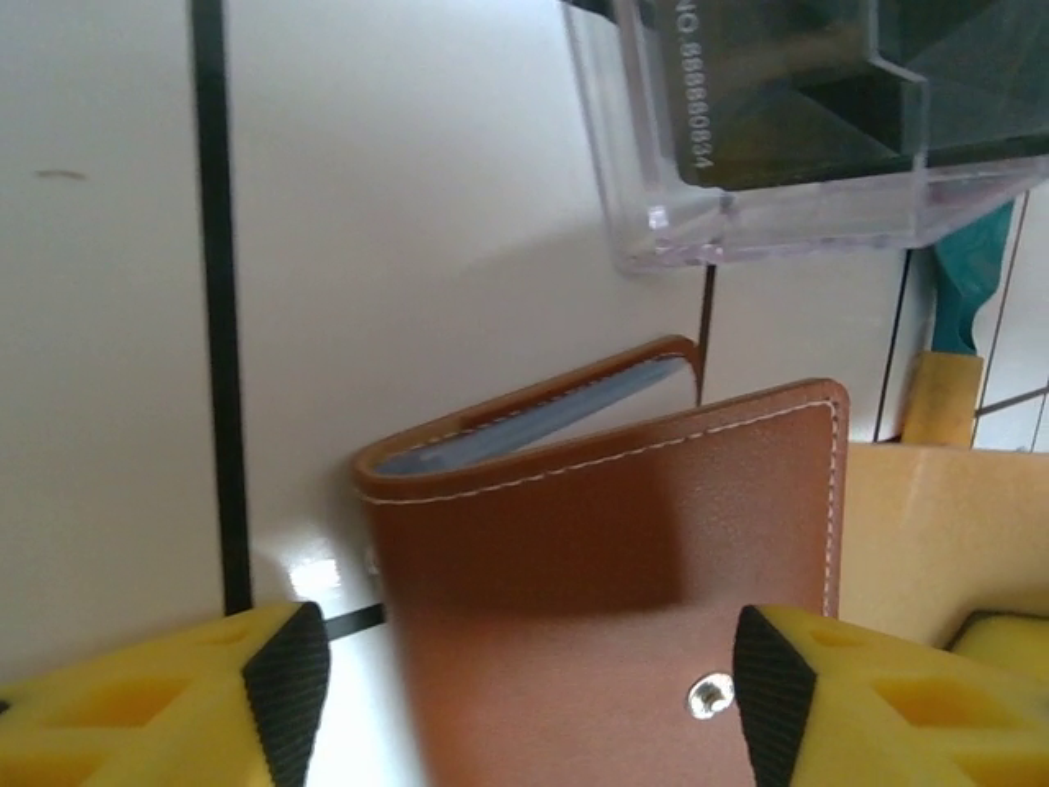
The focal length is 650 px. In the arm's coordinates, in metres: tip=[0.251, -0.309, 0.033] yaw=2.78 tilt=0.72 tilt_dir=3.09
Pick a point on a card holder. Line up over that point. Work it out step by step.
Card holder: pixel (607, 591)
Spot straight below the gripper: (528, 631)
Offset right in the image ≈ 0.012 m
Offset up in the image ≈ 0.003 m
Image right, in the arm's axes = (cos(yaw), sin(yaw)) = (cos(2.78), sin(2.78)) = (-0.935, 0.354)
Image up, in the arm's axes = (-sin(yaw), cos(yaw)) = (-0.354, -0.935)
Move = offset right * image right + offset up * image up = 0.012 * (-0.935, 0.354) + 0.003 * (-0.354, -0.935) = (-0.012, 0.001) m
Goal = tip + move = (0.251, -0.309) + (-0.012, 0.001) = (0.239, -0.308) m
Distance to move = sqrt((-0.012)^2 + 0.001^2) = 0.012 m
Lined up before moving (within 0.02 m)? 0.012 < 0.02, so yes
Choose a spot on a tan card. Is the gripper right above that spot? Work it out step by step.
Tan card: pixel (935, 541)
Spot straight below the gripper: (528, 631)
Offset right in the image ≈ 0.057 m
Offset up in the image ≈ 0.007 m
Image right, in the arm's axes = (cos(yaw), sin(yaw)) = (cos(2.78), sin(2.78)) = (-0.935, 0.354)
Image up, in the arm's axes = (-sin(yaw), cos(yaw)) = (-0.354, -0.935)
Move = offset right * image right + offset up * image up = 0.057 * (-0.935, 0.354) + 0.007 * (-0.354, -0.935) = (-0.056, 0.014) m
Goal = tip + move = (0.251, -0.309) + (-0.056, 0.014) = (0.195, -0.295) m
Distance to move = sqrt((-0.056)^2 + 0.014^2) = 0.058 m
Lined up (within 0.02 m)? 0.058 >= 0.02, so no
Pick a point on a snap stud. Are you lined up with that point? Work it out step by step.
Snap stud: pixel (708, 697)
Spot straight below the gripper: (528, 631)
Offset right in the image ≈ 0.030 m
Offset up in the image ≈ -0.021 m
Image right, in the arm's axes = (cos(yaw), sin(yaw)) = (cos(2.78), sin(2.78)) = (-0.935, 0.354)
Image up, in the arm's axes = (-sin(yaw), cos(yaw)) = (-0.354, -0.935)
Move = offset right * image right + offset up * image up = 0.030 * (-0.935, 0.354) + (-0.021) * (-0.354, -0.935) = (-0.021, 0.030) m
Goal = tip + move = (0.251, -0.309) + (-0.021, 0.030) = (0.230, -0.279) m
Distance to move = sqrt((-0.021)^2 + 0.030^2) = 0.037 m
Lined up (within 0.02 m)? 0.037 >= 0.02, so no
